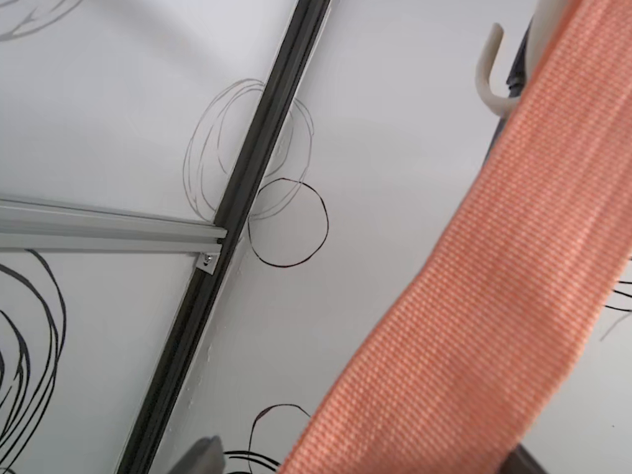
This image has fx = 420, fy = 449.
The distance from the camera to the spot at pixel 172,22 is 39.5 cm.
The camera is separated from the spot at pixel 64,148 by 36.1 cm.
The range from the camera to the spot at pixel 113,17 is 34.5 cm.
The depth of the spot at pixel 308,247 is 56.4 cm.
